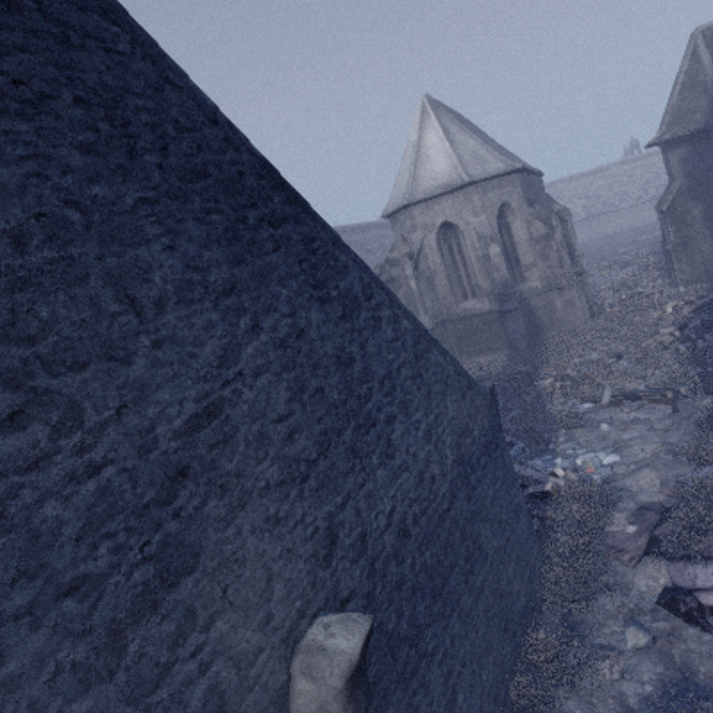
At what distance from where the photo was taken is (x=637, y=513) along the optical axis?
1034 centimetres

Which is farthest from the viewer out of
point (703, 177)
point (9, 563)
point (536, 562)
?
point (703, 177)

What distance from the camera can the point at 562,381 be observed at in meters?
17.8

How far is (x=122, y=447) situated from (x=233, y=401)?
93 centimetres

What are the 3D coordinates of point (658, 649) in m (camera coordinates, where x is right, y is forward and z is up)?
(3.82, 7.48, -3.62)

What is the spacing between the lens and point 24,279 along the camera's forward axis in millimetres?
3009

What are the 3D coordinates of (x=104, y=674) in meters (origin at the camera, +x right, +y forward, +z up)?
(-1.22, 3.10, -1.53)

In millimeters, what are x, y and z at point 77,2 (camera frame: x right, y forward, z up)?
(-1792, 3540, 2293)

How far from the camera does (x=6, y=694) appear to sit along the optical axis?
267 centimetres

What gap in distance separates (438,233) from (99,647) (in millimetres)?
22147

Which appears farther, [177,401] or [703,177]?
[703,177]

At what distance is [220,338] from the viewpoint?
13.7ft

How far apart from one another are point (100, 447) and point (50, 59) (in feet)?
7.51

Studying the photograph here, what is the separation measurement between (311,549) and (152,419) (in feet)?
5.80

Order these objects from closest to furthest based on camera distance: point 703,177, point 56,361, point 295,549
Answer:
point 56,361
point 295,549
point 703,177

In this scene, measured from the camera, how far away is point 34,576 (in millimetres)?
2859

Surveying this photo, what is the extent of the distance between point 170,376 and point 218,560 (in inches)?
47.2

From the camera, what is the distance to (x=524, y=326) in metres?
22.4

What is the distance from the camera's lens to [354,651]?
4.16 metres

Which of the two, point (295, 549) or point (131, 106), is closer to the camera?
point (131, 106)

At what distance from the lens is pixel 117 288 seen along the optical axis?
350cm

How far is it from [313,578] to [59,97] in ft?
12.2

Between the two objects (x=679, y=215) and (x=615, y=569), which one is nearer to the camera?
(x=615, y=569)
